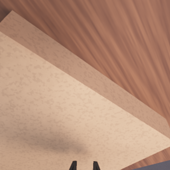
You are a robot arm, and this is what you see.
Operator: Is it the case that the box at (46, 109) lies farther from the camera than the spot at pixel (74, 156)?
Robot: no
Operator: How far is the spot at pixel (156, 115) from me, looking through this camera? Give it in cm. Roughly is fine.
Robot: 12 centimetres
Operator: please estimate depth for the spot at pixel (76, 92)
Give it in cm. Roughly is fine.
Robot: 8 centimetres
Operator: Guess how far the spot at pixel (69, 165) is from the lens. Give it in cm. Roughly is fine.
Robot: 13 centimetres
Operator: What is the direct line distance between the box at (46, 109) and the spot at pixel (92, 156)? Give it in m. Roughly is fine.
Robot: 0.05 metres
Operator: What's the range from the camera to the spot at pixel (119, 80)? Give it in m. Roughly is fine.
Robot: 0.10 metres
